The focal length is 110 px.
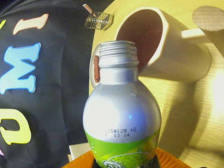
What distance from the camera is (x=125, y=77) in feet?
0.261

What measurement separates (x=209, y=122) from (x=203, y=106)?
3.1 cm

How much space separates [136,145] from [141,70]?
0.077m

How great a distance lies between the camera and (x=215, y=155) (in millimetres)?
87

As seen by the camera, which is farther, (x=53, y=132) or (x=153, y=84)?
(x=53, y=132)

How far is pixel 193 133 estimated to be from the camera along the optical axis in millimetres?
136

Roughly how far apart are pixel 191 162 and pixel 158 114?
7.07 inches

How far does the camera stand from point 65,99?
62.3cm

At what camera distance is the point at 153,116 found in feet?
0.242

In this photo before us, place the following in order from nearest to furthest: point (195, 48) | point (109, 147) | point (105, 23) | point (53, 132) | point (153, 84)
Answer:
point (109, 147) → point (195, 48) → point (153, 84) → point (105, 23) → point (53, 132)

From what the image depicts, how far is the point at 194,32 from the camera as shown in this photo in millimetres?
73

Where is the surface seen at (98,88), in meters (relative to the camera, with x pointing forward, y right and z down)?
(0.086, -0.010, 0.004)

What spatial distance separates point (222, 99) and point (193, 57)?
0.272 ft

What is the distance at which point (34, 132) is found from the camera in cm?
53.2

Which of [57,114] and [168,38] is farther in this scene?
[57,114]

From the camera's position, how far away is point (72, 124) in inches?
24.91

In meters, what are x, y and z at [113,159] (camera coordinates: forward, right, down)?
(0.072, -0.001, 0.067)

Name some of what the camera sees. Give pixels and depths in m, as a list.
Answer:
- cup (165, 48): 0.089 m
- uncapped juice bottle (121, 112): 0.069 m
